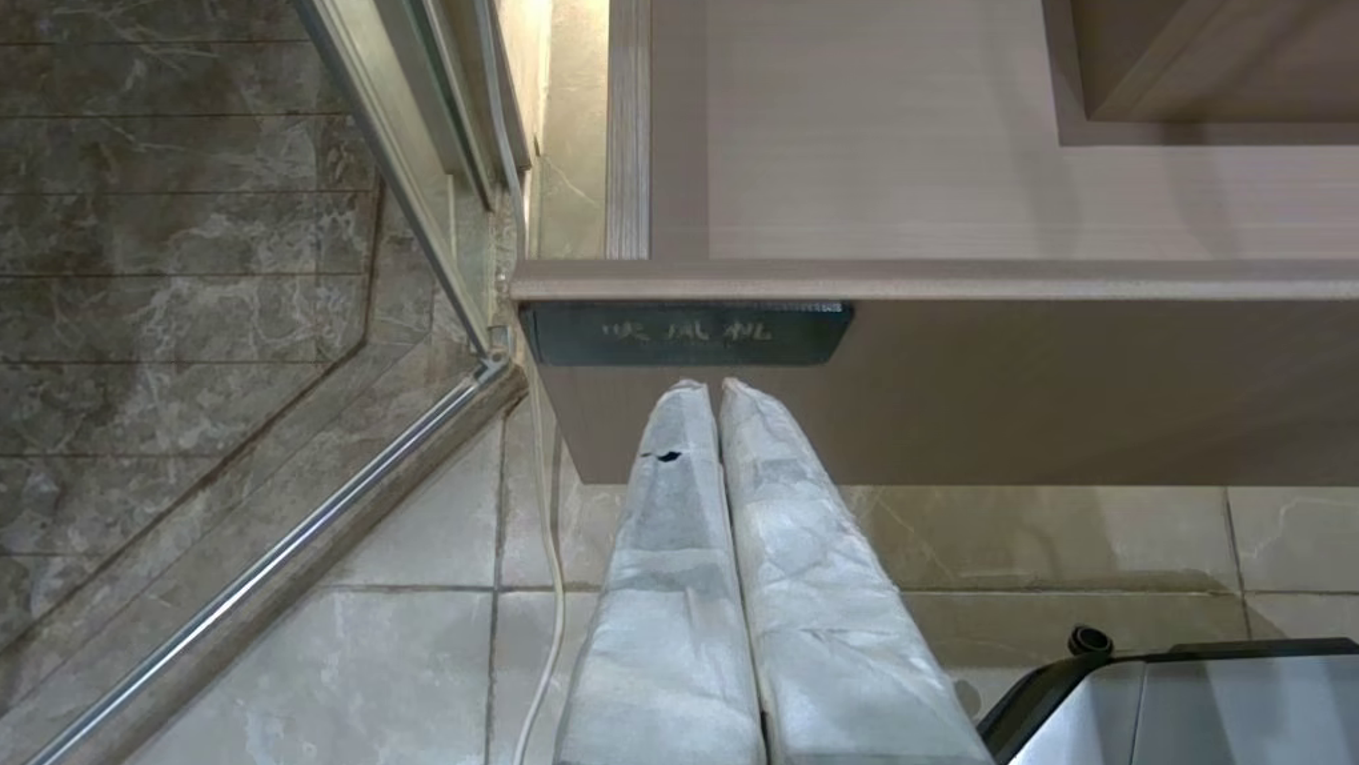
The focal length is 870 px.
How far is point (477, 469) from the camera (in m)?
0.68
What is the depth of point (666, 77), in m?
0.48
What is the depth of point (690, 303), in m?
0.24
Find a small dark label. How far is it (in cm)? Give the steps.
Position in the image: (685, 332)
Endpoints: (528, 333), (845, 333)
Size in pixels = 845 - 528 = 317 px
True size ~ 9.4 cm
Distance = focal length * true size / size in pixels = 870 * 9.4 / 317 = 25.8 cm
